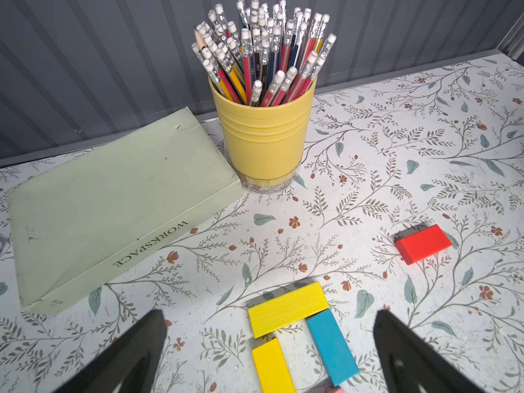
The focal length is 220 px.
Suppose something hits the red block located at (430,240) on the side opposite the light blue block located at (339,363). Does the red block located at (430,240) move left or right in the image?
left

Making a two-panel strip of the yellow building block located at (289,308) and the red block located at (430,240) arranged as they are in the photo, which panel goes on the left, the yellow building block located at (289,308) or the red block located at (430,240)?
the yellow building block

